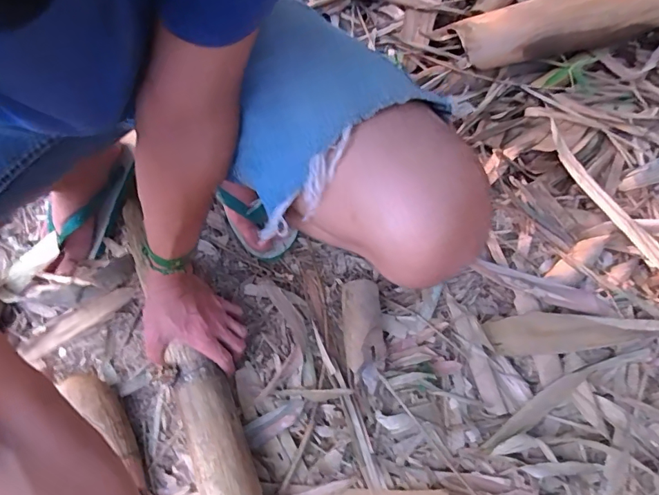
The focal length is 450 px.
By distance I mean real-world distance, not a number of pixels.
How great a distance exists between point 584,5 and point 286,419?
804 mm

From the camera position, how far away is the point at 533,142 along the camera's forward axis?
0.77 meters

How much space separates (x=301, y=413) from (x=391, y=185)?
1.188 ft

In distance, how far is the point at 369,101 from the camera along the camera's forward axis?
32.6cm

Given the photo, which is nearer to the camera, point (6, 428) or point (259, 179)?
point (6, 428)

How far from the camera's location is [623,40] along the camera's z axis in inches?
31.98

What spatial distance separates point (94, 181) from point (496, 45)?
26.69 inches

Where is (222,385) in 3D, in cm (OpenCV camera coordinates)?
(-13.2, 17.0, 54.1)

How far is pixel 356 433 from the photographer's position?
22.01 inches

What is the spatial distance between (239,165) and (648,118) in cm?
72.0

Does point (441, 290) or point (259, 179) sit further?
point (441, 290)

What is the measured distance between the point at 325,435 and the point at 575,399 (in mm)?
328

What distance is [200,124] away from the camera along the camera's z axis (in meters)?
0.35

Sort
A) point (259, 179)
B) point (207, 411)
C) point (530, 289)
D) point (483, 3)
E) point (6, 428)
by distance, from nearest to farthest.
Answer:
point (6, 428) → point (259, 179) → point (207, 411) → point (530, 289) → point (483, 3)

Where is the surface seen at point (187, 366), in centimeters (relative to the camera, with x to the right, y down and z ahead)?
(-17.4, 14.5, 53.5)

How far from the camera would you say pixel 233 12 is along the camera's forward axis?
0.941ft

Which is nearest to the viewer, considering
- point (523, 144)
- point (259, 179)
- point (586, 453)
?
point (259, 179)

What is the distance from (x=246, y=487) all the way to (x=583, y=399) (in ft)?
1.43

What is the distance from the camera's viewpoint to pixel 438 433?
572mm

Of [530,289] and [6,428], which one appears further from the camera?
[530,289]

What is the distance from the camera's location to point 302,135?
0.35 meters

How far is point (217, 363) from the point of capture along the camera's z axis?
54.7 cm

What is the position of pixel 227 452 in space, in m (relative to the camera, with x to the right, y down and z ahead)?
(-0.116, 0.231, 0.493)
